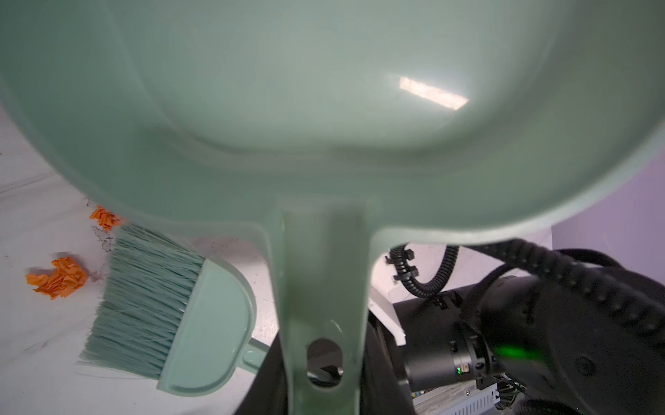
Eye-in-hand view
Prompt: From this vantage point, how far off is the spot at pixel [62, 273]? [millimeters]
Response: 225 millimeters.

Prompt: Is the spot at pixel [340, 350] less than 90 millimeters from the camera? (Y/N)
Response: Y.

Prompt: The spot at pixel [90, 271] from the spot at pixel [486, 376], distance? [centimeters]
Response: 36.0 centimeters.

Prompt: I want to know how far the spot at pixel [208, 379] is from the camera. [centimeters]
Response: 19.2 centimeters.

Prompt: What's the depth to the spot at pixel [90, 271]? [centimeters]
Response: 24.0 centimeters.

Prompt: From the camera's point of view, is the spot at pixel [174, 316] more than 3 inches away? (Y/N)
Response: Y.

